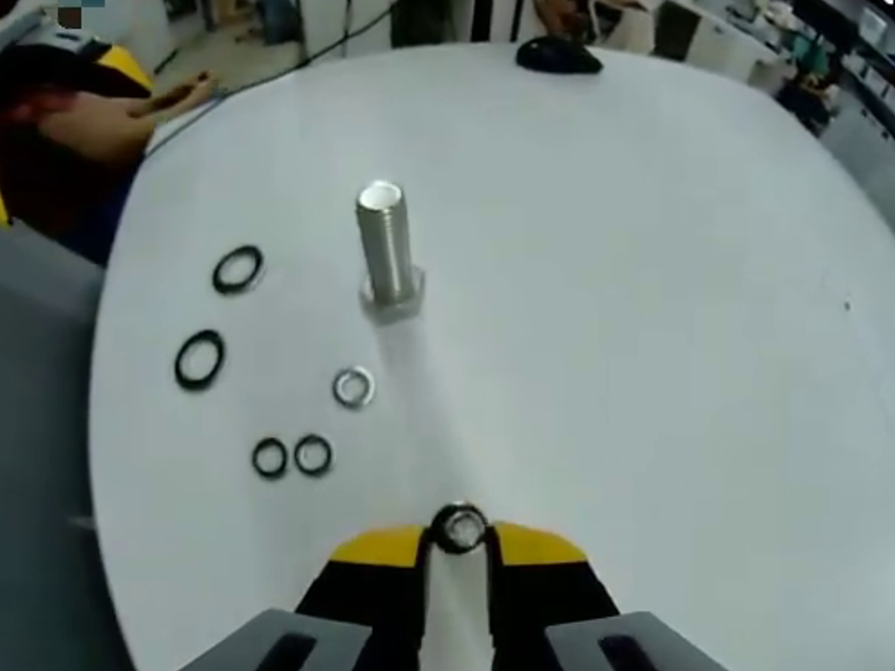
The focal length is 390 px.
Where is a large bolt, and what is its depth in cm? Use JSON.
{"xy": [380, 243], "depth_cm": 14.3}
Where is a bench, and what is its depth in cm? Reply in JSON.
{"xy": [666, 279], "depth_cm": 20.0}
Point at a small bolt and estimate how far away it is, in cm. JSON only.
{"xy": [458, 527], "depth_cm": 12.7}
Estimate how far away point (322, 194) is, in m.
0.225
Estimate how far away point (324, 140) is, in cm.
25.5
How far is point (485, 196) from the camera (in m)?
0.224
